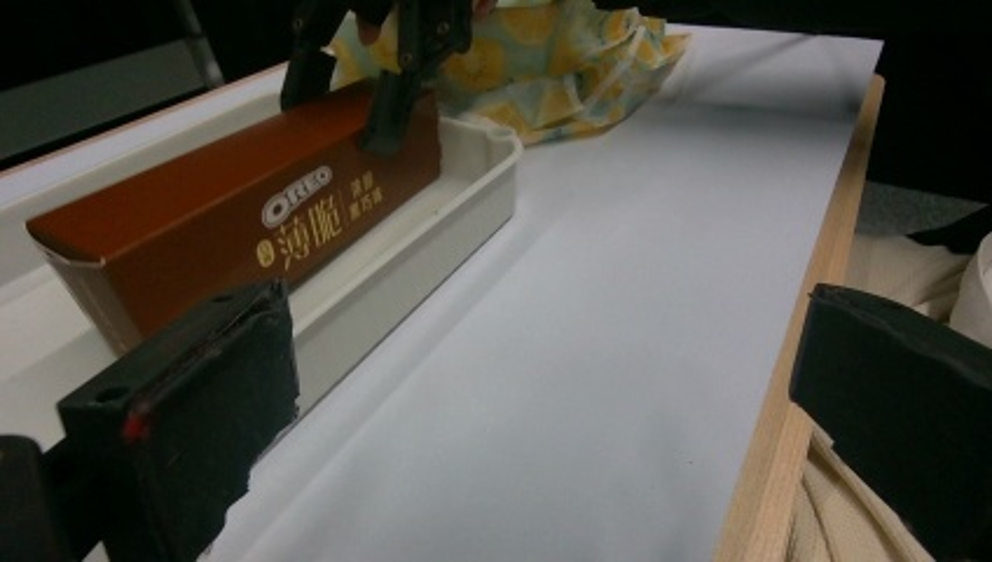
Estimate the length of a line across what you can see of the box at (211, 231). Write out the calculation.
Physical size: about 18.4 cm
Opposite edges: (71, 291), (435, 136)
Size in the image = sqrt((435 - 71)^2 + (291 - 136)^2) = 396 px
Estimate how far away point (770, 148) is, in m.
0.33
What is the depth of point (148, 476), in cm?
5.6
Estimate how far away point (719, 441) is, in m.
0.18
